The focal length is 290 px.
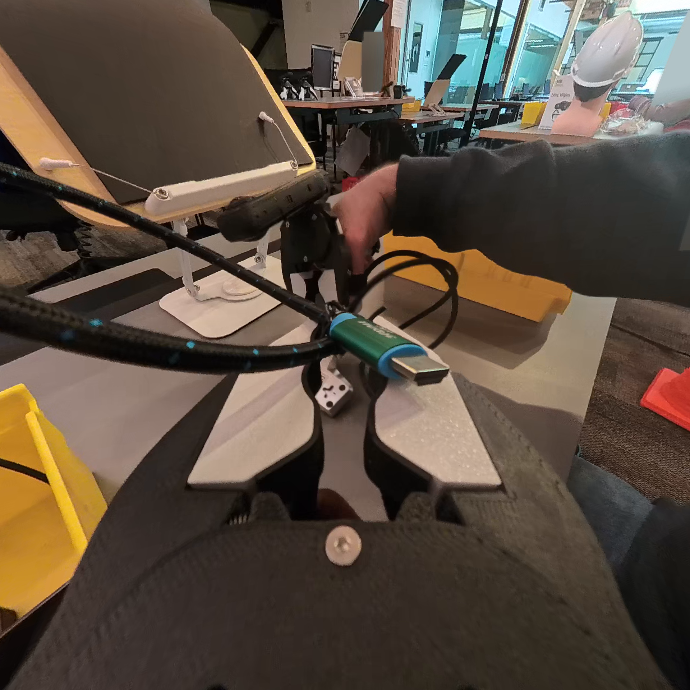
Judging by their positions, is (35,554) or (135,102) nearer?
(35,554)

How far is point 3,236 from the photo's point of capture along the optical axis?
2.467m

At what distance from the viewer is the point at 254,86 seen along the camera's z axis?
427 millimetres

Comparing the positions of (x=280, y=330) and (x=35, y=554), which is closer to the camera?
(x=35, y=554)

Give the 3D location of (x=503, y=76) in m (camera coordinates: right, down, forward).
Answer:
(2.680, -4.547, 4.900)

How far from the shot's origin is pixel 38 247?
2.294m

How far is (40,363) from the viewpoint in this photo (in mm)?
368

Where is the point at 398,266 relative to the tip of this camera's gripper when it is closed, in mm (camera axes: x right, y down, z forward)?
(77, -103, 273)

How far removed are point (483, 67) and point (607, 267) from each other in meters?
3.982

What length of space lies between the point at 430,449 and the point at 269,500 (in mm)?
38

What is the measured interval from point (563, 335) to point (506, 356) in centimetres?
10.6

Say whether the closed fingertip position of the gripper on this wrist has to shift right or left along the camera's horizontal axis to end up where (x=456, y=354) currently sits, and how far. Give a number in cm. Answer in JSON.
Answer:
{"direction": "right", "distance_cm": 14.6}

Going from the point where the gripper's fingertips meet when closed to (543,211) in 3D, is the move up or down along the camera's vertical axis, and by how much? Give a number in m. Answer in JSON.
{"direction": "up", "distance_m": 0.105}

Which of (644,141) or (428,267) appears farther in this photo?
(428,267)

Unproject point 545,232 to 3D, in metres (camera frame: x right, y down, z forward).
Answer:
(0.178, -0.100, 0.258)

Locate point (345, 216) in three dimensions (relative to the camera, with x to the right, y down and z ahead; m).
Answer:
(0.001, -0.133, 0.300)

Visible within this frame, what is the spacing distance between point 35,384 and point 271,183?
0.381 m

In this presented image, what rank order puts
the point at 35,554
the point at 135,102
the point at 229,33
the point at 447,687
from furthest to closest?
1. the point at 229,33
2. the point at 135,102
3. the point at 35,554
4. the point at 447,687

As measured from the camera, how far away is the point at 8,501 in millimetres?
223

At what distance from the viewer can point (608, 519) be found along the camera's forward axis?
265 millimetres

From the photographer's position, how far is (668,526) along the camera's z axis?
236 millimetres

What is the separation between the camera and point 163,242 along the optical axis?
2358 millimetres

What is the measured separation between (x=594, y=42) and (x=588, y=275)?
5.336ft

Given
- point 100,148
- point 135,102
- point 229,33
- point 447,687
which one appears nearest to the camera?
point 447,687

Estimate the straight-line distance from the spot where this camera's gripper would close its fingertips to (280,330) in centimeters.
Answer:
29.0

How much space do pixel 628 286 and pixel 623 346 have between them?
5.295ft

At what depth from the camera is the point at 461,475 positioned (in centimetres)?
6.4
